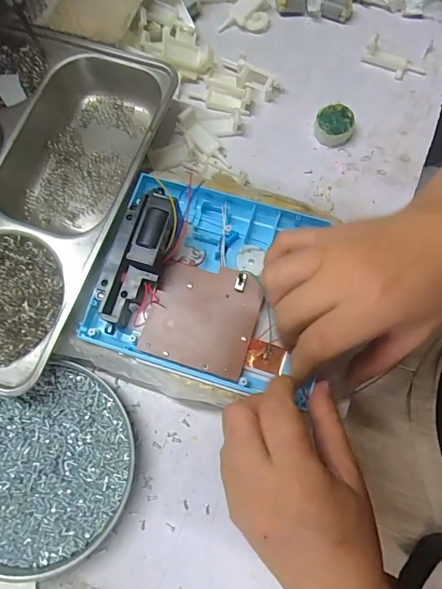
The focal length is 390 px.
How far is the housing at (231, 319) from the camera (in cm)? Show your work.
Edge pixels: (90, 298), (286, 359)
Actual size ≈ 14.1 cm
Size in the image = √((286 - 90)² + (359 - 298)²) = 205 px
Depth = focal length × actual size / size in the image = 390 × 14.1 / 205 = 26.8 cm
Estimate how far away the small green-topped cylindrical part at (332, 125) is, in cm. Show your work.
Edge pixels: (335, 103), (334, 147)
Actual size ≈ 3.9 cm
Size in the image = √((335 - 334)² + (147 - 103)²) = 44 px
Depth = focal length × actual size / size in the image = 390 × 3.9 / 44 = 34.6 cm
